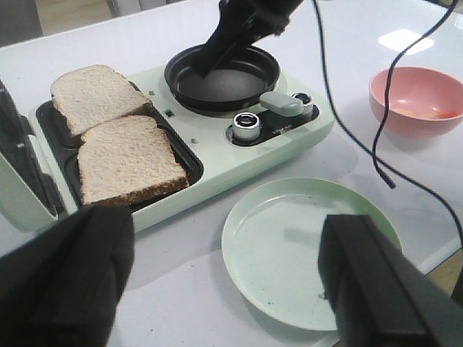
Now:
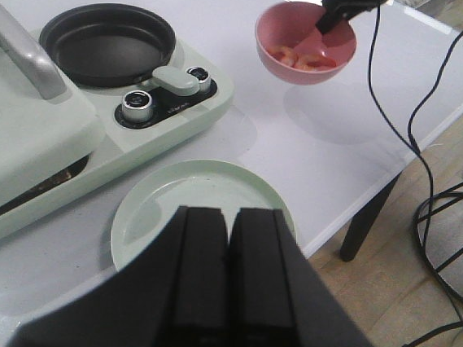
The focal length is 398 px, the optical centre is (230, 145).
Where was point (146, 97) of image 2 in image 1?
[254, 118]
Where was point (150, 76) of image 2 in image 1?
[257, 102]
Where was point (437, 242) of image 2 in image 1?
out of view
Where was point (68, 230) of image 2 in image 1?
[184, 234]
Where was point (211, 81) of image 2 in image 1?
[313, 105]
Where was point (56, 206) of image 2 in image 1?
[176, 210]
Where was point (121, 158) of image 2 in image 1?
[232, 171]
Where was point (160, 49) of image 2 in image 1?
[265, 79]
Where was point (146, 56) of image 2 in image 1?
[252, 85]
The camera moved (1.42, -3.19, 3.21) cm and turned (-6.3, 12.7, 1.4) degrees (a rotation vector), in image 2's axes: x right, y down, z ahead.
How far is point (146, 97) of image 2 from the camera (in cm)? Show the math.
Match in image 1: (254, 118)
Lens distortion: small
Without the rotation = (254, 118) rotated by (6.3, -12.7, -1.4) degrees = (164, 73)
Shift in y = 73 - 97 = -24 px
Pixels from centre = 73 - 145 = -72 px
Depth = (focal length × move down - pixels from centre × move ahead) / shift = (398 × (-3.19) - (-72) × 3.21) / (-24) = (-1269.62 - (-231.12)) / (-24) = -1038.5 / (-24) = 43.3 cm
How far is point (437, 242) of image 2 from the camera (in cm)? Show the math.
Match in image 1: out of view, so can't triangulate
Estimated depth ≈ 139.1 cm
